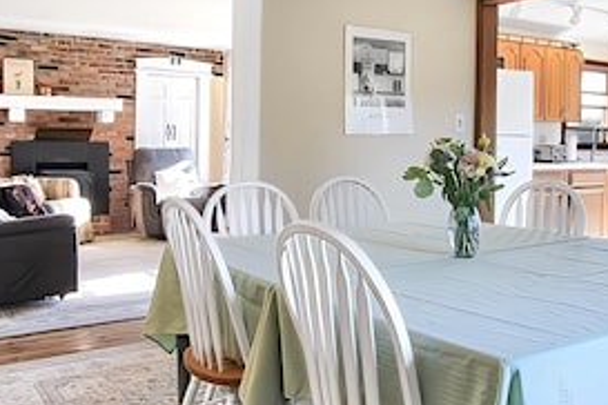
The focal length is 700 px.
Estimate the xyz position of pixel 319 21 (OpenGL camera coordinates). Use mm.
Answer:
(117, 1188, -4606)

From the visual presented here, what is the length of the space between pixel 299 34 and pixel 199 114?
16.7 ft

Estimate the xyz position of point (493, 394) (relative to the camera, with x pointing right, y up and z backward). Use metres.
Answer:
(0.34, -0.34, -1.22)

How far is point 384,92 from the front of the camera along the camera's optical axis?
16.1ft

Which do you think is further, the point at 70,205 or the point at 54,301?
the point at 70,205

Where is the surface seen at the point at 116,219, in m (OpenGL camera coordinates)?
(-2.23, -0.20, -8.79)

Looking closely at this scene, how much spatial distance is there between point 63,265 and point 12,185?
1.73 m

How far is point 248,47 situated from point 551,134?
4537mm

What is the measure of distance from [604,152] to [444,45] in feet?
12.5

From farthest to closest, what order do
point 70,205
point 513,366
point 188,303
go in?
point 70,205
point 188,303
point 513,366

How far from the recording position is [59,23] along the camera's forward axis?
7.96 meters

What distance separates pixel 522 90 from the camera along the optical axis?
578 cm

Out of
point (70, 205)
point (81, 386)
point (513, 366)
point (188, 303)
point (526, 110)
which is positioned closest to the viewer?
point (513, 366)

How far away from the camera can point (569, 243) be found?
259 cm

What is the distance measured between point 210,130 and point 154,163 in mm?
1083

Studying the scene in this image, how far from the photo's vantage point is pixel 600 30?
7234 millimetres

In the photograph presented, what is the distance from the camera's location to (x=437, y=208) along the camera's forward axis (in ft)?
17.0

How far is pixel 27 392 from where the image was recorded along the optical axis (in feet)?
10.6

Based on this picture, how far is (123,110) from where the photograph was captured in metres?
8.84

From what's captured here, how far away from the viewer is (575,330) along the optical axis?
1389mm

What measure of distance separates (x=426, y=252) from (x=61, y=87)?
277 inches

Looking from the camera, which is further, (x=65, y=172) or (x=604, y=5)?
(x=65, y=172)
